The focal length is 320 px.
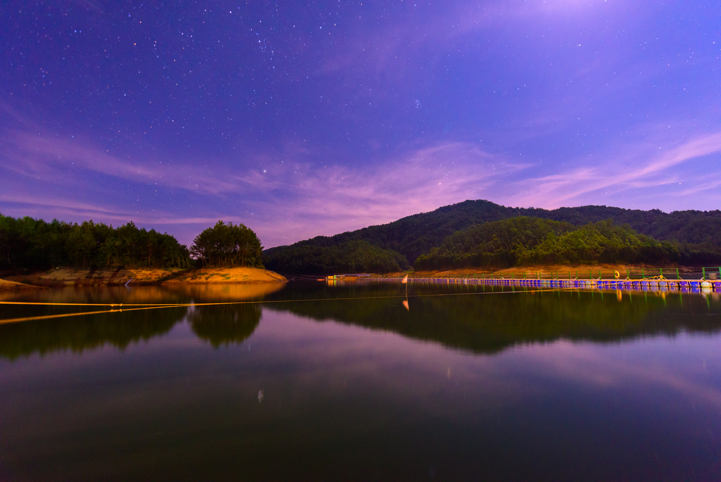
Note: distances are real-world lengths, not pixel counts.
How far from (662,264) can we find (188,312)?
3745 inches

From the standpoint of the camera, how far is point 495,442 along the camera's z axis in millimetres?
4277

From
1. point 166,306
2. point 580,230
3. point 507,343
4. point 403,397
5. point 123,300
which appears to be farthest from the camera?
point 580,230

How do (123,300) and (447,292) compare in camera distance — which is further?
(447,292)

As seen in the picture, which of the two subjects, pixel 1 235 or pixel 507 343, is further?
pixel 1 235

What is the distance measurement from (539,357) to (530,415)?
12.1ft

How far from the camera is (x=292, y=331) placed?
1264 centimetres

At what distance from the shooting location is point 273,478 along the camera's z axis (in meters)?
3.58

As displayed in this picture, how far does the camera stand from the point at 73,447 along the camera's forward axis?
169 inches

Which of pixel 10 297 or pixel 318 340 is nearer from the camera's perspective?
pixel 318 340

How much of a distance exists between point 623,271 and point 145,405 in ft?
241

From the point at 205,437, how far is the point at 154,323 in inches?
476

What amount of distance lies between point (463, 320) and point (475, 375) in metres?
7.67

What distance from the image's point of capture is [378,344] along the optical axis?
1012cm

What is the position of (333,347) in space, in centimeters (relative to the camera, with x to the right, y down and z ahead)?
(-84, 333, 991)

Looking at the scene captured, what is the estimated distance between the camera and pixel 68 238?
57.5m

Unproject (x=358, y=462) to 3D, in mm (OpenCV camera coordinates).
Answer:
(-30, 2700, 3852)

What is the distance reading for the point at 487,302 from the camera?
70.2ft

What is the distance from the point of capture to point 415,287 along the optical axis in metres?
47.4

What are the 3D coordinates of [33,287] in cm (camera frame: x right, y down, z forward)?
(-4591, 655, 4438)

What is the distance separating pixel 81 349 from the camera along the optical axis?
9547 millimetres

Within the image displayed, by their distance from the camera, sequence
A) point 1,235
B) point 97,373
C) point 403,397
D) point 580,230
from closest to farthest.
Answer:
point 403,397 → point 97,373 → point 1,235 → point 580,230

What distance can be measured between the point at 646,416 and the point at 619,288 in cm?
3268
